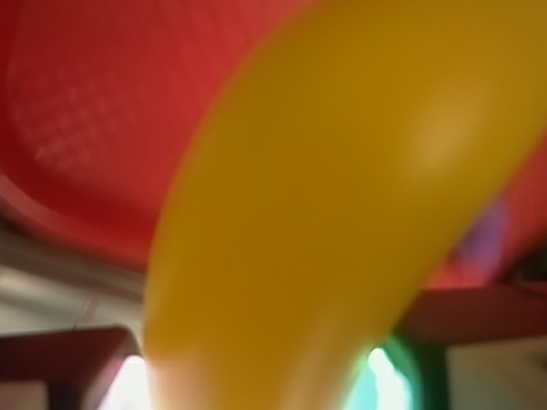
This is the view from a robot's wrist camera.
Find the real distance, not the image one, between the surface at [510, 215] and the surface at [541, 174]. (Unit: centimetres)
Roughly 2 centimetres in a straight line.
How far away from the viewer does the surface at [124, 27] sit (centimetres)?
The camera is 14 centimetres from the surface at [124, 27].
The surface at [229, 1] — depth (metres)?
Approximately 0.14 metres.
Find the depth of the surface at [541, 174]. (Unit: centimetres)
18 centimetres or so.
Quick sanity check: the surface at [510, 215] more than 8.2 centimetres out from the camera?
yes
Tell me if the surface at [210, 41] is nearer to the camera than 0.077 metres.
no
